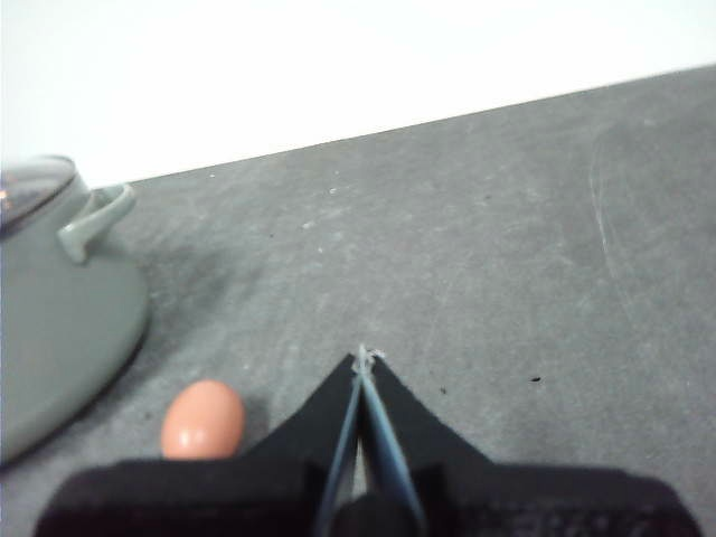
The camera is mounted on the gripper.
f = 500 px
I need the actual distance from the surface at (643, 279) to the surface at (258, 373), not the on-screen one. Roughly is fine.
27cm
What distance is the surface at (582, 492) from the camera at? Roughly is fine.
Looks like 6cm.
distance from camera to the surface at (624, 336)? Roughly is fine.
About 30cm from the camera.
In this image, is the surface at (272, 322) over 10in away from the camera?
yes
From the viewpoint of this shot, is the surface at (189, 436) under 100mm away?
no
